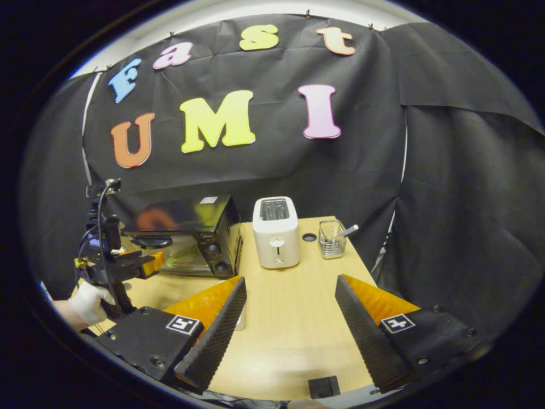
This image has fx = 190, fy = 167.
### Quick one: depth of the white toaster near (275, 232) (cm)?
It's 46.9 cm away.

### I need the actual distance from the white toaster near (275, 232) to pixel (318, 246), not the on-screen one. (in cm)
Around 21.6 cm, point to point.

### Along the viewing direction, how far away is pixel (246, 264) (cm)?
About 54.8 cm from the camera.

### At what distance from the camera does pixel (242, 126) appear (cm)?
Approximately 74.4 cm.

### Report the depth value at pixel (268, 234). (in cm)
About 46.9 cm.

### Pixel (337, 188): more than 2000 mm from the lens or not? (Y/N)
N

